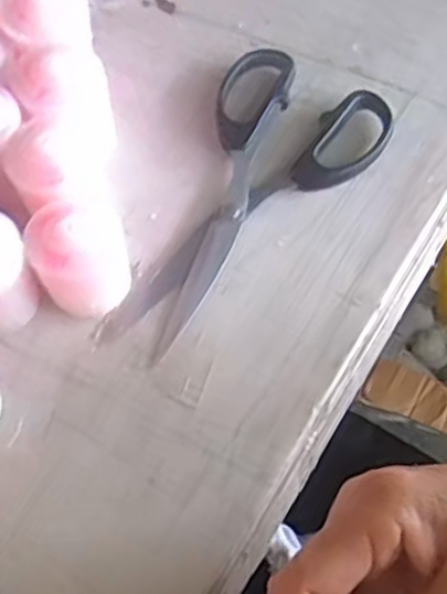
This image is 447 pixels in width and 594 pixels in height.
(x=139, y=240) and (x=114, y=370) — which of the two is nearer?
(x=114, y=370)

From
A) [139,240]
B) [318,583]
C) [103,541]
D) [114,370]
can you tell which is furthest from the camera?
[139,240]

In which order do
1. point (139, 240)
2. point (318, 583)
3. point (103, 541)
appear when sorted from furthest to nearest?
1. point (139, 240)
2. point (103, 541)
3. point (318, 583)

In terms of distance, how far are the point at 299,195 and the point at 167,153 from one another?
6.7 cm

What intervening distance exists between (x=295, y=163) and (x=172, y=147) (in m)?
0.059

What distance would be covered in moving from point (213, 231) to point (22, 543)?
155 mm

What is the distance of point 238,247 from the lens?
359mm

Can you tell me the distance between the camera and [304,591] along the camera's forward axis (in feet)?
0.765

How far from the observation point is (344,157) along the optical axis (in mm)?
379

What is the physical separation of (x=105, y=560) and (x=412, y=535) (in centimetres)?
11.9

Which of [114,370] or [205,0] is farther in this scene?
[205,0]

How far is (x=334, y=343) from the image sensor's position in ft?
1.121

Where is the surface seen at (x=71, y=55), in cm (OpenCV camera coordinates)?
(-6.5, -10.3, 36.5)

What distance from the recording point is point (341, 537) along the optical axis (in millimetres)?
241

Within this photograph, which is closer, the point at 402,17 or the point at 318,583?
the point at 318,583

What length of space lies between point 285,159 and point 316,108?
1.61 inches

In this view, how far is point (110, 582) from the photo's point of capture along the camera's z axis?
0.292 meters

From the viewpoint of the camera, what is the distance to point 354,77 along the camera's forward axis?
1.348 ft

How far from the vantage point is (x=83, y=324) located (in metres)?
0.343

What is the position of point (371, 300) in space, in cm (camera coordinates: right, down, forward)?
(6.6, 0.2, 35.2)

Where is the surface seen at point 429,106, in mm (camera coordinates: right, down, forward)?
(103, -94, 404)

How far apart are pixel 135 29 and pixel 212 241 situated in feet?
0.452

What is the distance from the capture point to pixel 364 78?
16.12 inches
